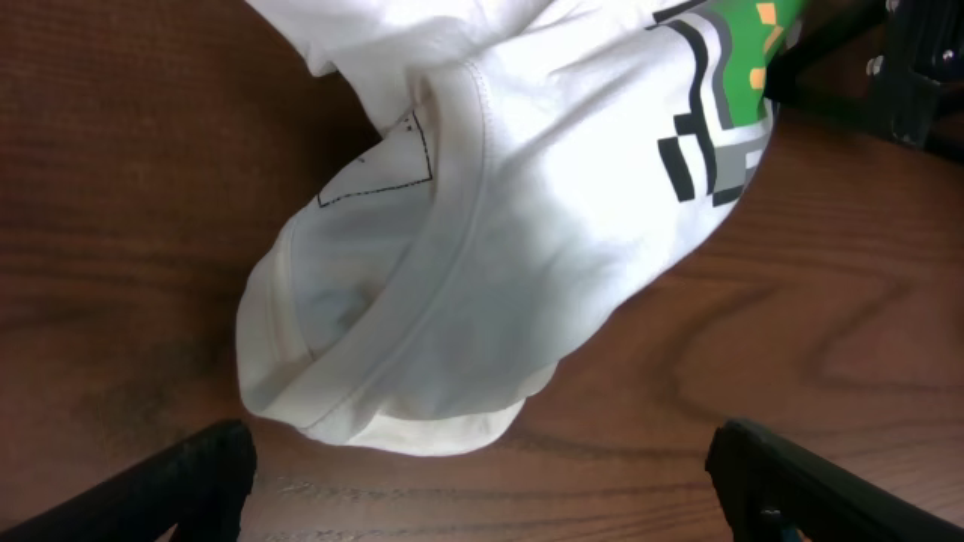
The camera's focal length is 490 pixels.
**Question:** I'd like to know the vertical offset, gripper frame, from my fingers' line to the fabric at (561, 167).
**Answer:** up by 1.2 in

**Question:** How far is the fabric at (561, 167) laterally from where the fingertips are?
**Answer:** right by 1.0 in

